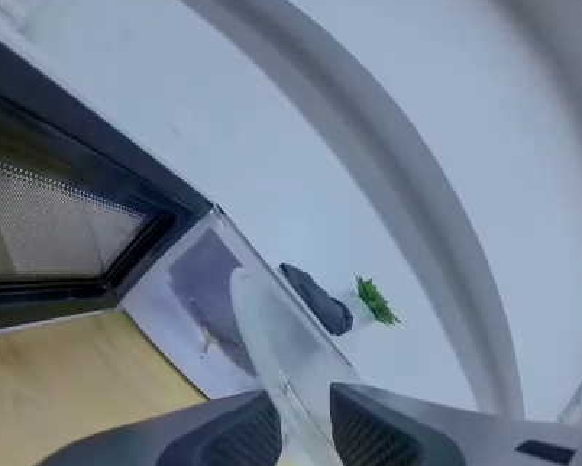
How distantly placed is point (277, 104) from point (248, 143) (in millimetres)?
159

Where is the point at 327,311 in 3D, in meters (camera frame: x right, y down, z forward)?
(0.064, 0.135, 0.356)

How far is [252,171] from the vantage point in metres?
0.658

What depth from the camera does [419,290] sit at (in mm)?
645

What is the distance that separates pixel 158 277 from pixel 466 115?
2.885 ft

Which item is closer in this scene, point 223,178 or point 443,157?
point 443,157

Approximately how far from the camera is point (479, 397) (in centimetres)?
61.7

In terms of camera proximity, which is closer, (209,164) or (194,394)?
(194,394)

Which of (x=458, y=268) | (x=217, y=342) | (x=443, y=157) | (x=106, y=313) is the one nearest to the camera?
(x=106, y=313)

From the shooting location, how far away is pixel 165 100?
67.1 centimetres

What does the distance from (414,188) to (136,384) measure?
0.835m

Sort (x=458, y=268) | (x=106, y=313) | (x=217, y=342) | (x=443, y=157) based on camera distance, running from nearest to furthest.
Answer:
(x=106, y=313)
(x=217, y=342)
(x=443, y=157)
(x=458, y=268)

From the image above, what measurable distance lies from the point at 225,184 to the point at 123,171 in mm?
504

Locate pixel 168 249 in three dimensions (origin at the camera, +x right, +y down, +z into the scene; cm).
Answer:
(-18.6, 1.9, 31.4)

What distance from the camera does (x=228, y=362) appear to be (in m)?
0.403

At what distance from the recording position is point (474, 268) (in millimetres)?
561

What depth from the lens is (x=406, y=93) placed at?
524mm

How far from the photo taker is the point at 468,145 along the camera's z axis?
0.522 meters

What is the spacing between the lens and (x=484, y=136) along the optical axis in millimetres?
530

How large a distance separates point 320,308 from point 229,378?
0.764 feet

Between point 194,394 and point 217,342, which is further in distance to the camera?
point 217,342

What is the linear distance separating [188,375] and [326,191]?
1.903 feet

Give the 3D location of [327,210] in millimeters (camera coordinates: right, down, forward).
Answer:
(109, -68, 654)
